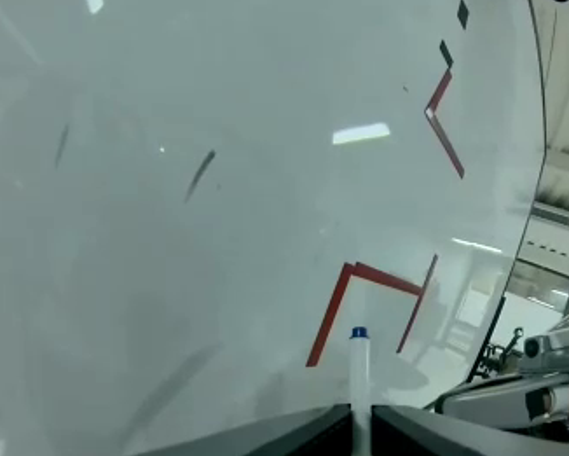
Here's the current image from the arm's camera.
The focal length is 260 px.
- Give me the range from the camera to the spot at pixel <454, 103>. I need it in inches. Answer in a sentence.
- Along the camera's viewing axis, the spot at pixel <454, 103> is 8.6 inches out.
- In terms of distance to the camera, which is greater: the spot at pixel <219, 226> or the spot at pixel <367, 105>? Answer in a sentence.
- Of the spot at pixel <219, 226> and the spot at pixel <367, 105>, the one farther from the camera is the spot at pixel <367, 105>.
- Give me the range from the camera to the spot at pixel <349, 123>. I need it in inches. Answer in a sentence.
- The spot at pixel <349, 123> appears at a camera distance of 6.0 inches.
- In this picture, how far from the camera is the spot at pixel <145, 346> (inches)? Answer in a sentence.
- Seen from the camera, the spot at pixel <145, 346> lies at a depth of 4.4 inches.
